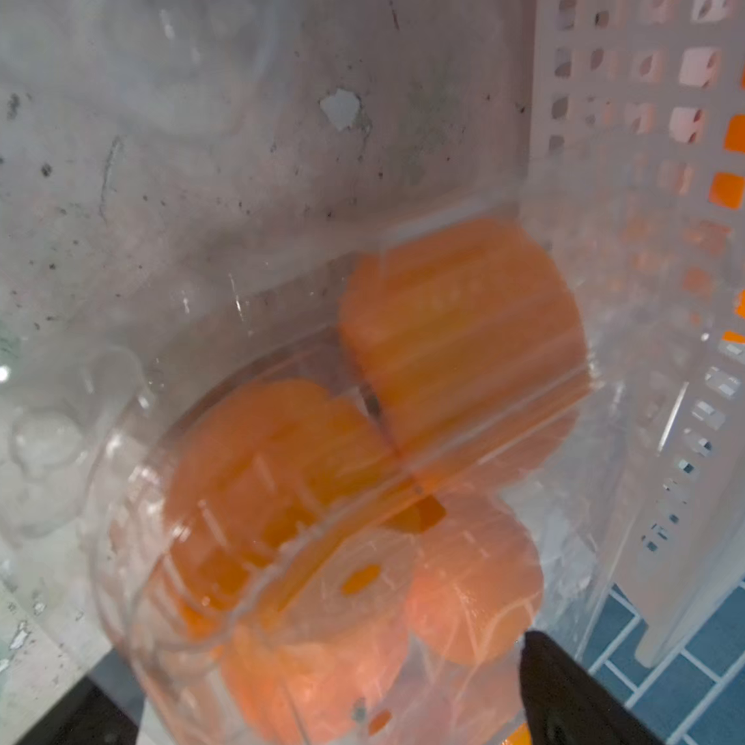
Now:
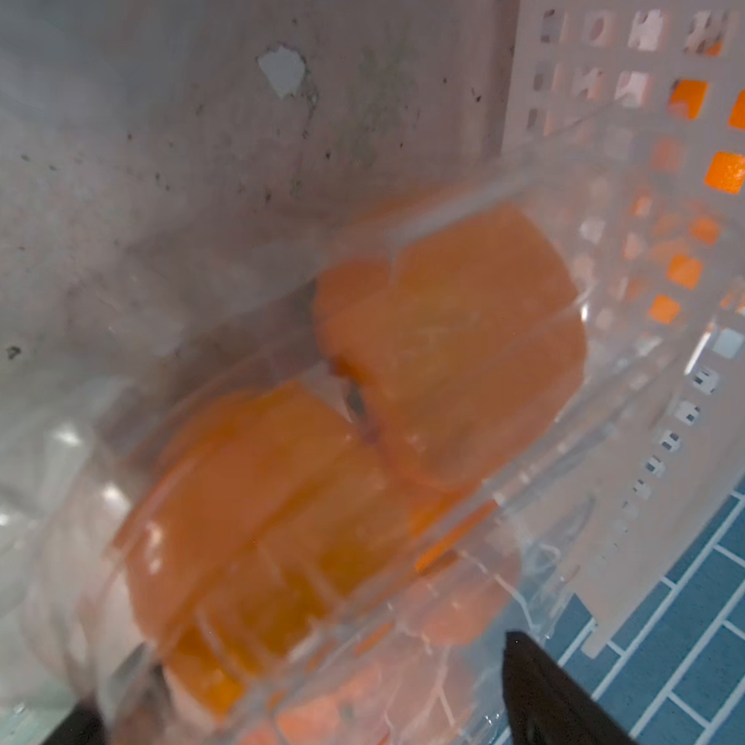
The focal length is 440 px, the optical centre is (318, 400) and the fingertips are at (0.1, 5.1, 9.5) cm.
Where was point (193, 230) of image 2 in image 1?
[266, 246]
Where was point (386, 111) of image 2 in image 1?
[433, 131]
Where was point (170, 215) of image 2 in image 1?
[249, 235]
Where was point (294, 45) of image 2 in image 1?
[350, 87]
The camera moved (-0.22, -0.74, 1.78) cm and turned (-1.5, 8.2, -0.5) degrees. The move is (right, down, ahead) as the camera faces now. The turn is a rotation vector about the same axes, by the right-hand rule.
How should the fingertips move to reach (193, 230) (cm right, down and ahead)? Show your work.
In image 1: (266, 246)
Lens distortion: small
With the camera's turn undone = (266, 246) rotated by (1.5, -8.2, 0.5) degrees = (201, 228)
Shift in x = 201 - 193 = 8 px, too small to triangulate
Depth ≈ 11.0 cm
Right of the camera ≈ -3.1 cm
Down from the camera ≈ -4.0 cm
From the fingertips = (right, down, depth) - fingertips = (-3.1, -4.0, 11.0) - (0.1, 5.1, 9.5) = (-3.2, -9.1, 1.5) cm
Between the fingers? no
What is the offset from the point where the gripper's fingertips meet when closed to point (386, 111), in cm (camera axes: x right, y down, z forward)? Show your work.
In image 1: (433, 131)
Lens distortion: small
With the camera's turn undone = (433, 131) rotated by (1.5, -8.2, 0.5) degrees = (371, 123)
Shift in x = 371 - 386 = -15 px
Pixels from centre = 371 - 318 = 53 px
Depth = (focal length × move right - pixels from centre × move ahead) / shift = (440 × (-0.22) - 53 × 1.78) / (-15) = (-96.8 - 94.34) / (-15) = -191.14 / (-15) = 12.7 cm
Right of the camera ≈ 2.0 cm
Down from the camera ≈ -7.8 cm
From the fingertips = (right, down, depth) - fingertips = (2.0, -7.8, 12.7) - (0.1, 5.1, 9.5) = (1.9, -12.9, 3.2) cm
Between the fingers? no
